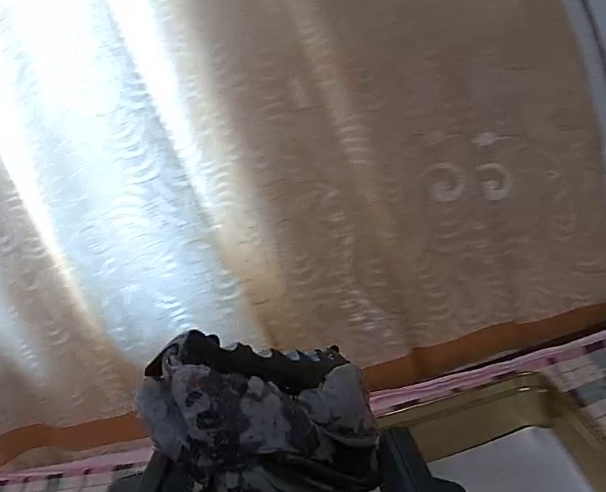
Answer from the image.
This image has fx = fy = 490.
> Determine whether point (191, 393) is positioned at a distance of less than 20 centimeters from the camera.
Yep
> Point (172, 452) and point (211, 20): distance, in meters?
It's about 0.323 meters.
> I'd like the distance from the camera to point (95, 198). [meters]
I'd estimate 0.353 meters.
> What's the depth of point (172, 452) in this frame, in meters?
Depth: 0.092 meters.
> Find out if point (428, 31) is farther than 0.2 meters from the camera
Yep
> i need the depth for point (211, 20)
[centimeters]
About 33.1 centimeters.
